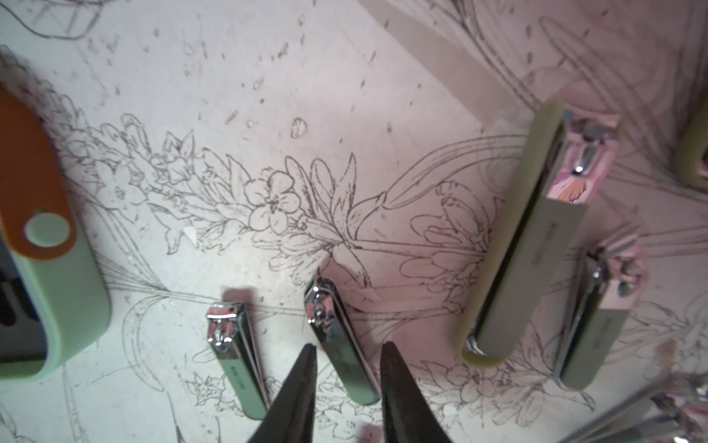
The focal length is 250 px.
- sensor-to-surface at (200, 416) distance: 119 mm
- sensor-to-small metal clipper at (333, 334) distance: 89 mm
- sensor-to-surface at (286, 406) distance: 66 mm
